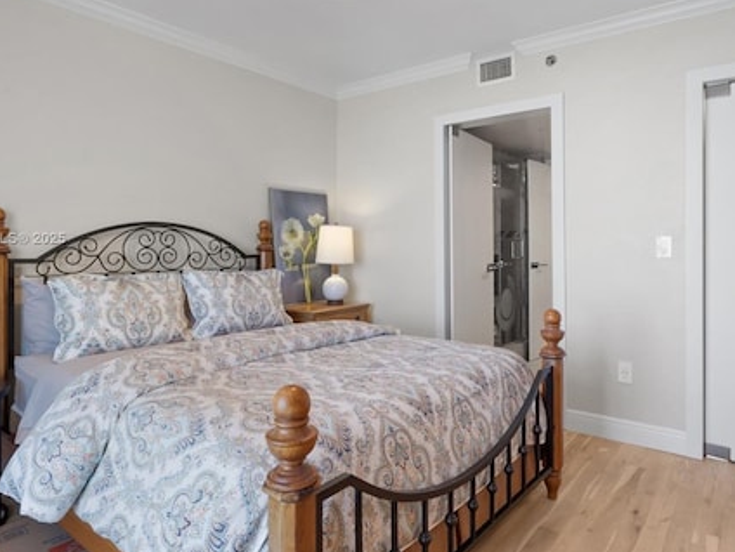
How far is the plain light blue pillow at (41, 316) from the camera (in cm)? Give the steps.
Opposite edges: (38, 276), (38, 355)
Physical span ≈ 37.0 cm
Apparent span = 355 - 276 = 79 px
Focal length ≈ 510 px
Depth = focal length * physical span / apparent span = 510 * 37.0 / 79 = 238.9 cm
